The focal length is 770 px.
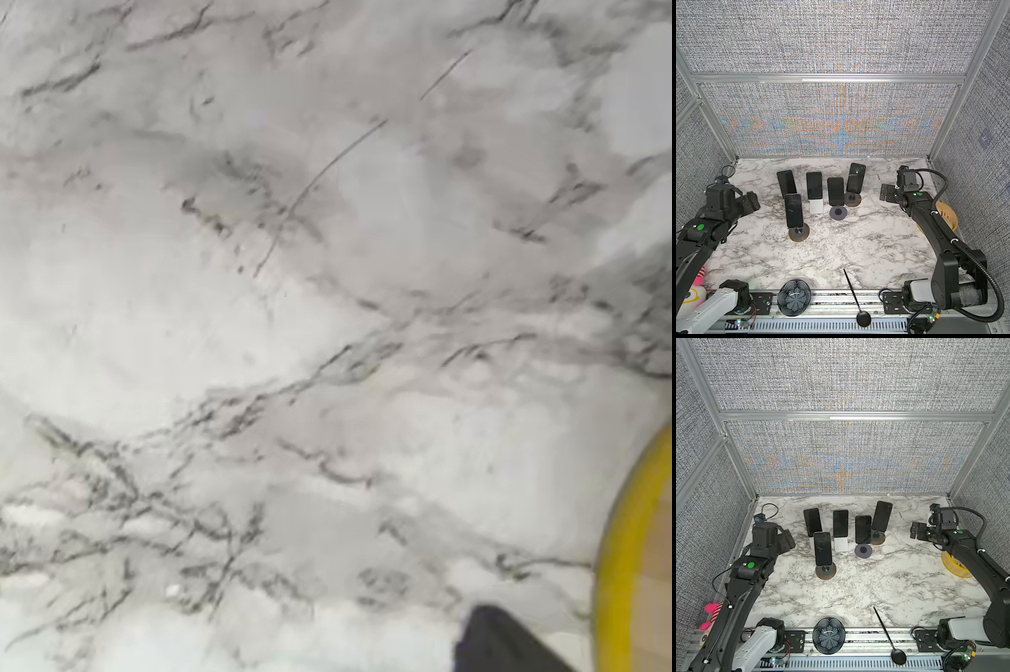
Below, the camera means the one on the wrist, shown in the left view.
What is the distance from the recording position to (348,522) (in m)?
0.260

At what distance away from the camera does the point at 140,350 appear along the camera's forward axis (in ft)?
0.826

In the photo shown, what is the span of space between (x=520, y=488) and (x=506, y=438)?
14mm

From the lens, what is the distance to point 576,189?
0.947 ft

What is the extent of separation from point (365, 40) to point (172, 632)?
19.5 cm

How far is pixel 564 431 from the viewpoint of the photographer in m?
0.278

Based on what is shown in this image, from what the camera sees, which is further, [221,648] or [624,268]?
[624,268]

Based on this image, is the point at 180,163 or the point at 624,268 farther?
the point at 624,268

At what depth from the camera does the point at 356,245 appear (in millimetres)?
271

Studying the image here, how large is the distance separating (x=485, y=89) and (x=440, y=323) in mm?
78

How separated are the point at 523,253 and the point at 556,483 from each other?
0.218ft

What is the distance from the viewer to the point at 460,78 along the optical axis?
0.286m

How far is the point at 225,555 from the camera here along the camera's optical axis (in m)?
0.251

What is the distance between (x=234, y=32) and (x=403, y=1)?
0.060 m

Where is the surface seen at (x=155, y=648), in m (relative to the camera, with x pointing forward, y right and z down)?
(0.243, -0.057, 0.089)

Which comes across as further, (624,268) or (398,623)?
(624,268)

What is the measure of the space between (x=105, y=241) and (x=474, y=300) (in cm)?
12.1

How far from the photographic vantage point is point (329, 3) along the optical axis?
28.0 cm

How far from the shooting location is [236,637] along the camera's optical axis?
24.9 centimetres

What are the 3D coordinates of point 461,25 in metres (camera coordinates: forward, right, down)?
(0.288, 0.041, -0.102)

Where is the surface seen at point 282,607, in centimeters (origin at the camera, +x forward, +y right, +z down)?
(25.3, -2.0, 7.6)
